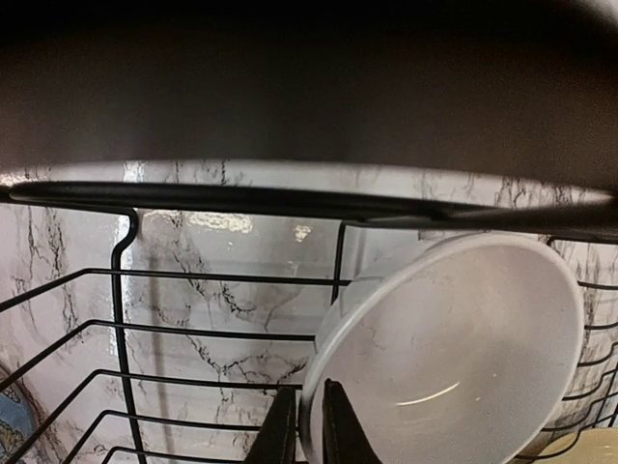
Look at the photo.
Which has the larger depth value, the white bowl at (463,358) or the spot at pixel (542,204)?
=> the spot at pixel (542,204)
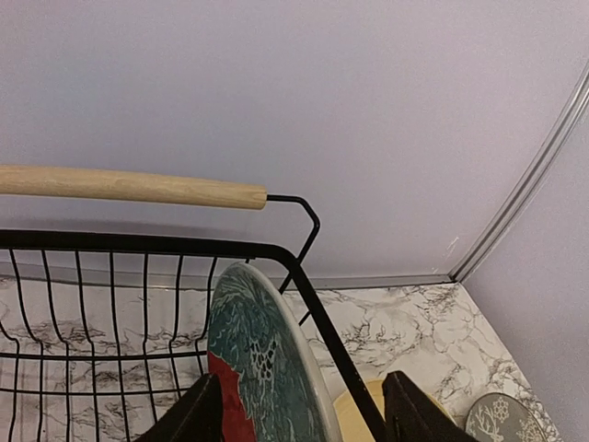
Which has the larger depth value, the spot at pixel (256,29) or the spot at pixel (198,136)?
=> the spot at pixel (198,136)
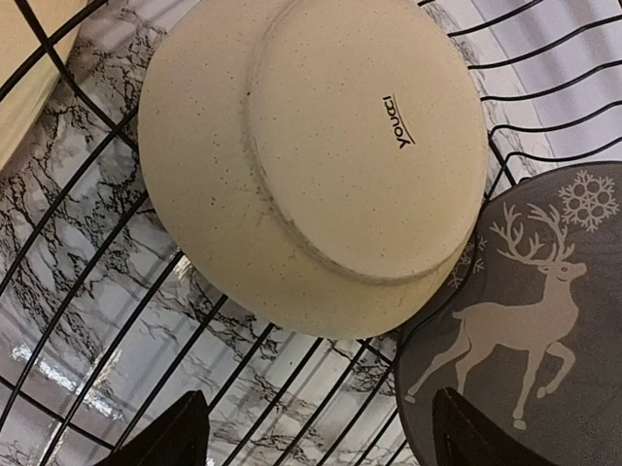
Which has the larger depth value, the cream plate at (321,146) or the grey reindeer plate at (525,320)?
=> the grey reindeer plate
